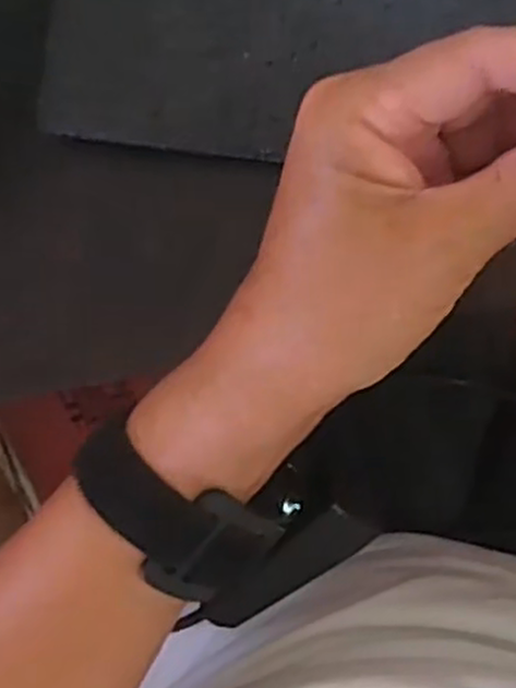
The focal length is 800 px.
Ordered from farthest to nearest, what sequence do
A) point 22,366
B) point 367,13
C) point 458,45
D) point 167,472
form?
point 22,366, point 367,13, point 167,472, point 458,45

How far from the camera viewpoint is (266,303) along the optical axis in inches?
8.64

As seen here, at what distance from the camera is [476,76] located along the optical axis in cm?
19.9

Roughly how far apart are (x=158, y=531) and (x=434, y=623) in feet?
0.49

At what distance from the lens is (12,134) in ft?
0.93

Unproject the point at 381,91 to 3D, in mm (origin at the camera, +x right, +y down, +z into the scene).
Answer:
(32, -65, 203)

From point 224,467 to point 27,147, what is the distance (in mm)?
135

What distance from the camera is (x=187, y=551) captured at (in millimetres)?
233

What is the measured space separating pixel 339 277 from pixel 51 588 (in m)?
0.13

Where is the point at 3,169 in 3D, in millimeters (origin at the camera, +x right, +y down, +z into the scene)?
(-88, -61, 286)

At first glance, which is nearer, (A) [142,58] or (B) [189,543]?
(B) [189,543]

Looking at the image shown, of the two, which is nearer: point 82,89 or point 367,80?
point 367,80

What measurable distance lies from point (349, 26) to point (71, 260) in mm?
123

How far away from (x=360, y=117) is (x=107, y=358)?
4.89 inches

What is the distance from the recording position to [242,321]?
223 mm

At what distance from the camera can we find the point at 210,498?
234 millimetres

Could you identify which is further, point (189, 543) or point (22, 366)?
point (22, 366)

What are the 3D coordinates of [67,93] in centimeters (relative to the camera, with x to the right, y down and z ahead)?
(-6.3, -8.3, 27.1)

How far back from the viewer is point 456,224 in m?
0.20

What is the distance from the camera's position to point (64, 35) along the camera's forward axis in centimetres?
27.3

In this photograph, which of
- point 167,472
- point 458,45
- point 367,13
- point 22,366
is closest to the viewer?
point 458,45

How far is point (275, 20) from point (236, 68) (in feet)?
0.07

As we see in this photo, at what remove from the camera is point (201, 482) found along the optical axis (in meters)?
0.23
